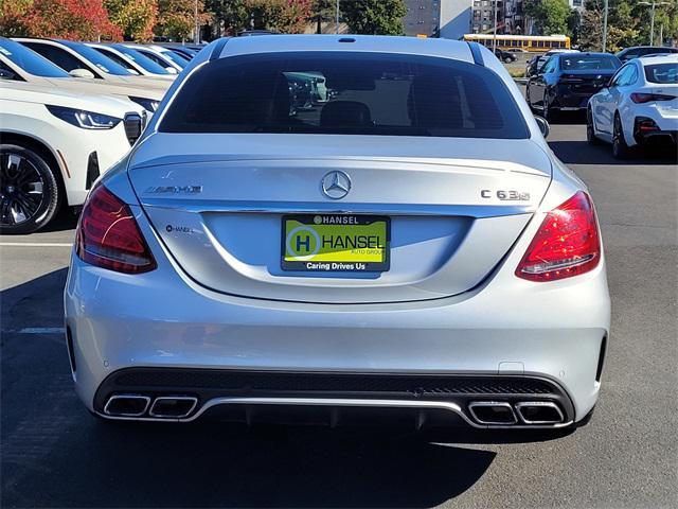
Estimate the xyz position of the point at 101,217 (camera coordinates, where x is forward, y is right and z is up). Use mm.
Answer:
(3160, -847, 130)

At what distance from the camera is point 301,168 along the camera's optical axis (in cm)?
303

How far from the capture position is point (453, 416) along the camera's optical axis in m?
3.03

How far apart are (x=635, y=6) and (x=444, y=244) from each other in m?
83.3

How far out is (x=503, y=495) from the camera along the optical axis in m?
3.53

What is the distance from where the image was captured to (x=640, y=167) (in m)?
13.2

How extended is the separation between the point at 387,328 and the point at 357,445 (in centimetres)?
118

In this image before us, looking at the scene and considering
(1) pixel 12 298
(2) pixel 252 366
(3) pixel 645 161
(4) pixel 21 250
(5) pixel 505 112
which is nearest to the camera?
(2) pixel 252 366

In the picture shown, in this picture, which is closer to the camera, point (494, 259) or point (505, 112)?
point (494, 259)

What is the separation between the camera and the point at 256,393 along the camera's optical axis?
118 inches

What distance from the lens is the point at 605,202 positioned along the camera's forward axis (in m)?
10.2

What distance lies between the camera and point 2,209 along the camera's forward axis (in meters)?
8.17

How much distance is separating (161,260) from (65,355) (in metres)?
2.20

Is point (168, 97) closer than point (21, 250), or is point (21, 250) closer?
point (168, 97)

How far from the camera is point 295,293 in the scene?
3.01 metres

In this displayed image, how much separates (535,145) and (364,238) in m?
0.87

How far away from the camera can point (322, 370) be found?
2.99 m

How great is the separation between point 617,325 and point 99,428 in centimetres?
336

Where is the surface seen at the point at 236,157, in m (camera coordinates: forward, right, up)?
(3.08, -0.36, 0.34)

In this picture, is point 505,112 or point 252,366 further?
point 505,112

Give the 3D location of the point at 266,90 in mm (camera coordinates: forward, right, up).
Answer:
(3791, -310, 699)

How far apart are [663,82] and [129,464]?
11.8 meters

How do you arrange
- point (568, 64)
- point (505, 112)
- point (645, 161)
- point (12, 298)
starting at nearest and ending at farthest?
point (505, 112) < point (12, 298) < point (645, 161) < point (568, 64)
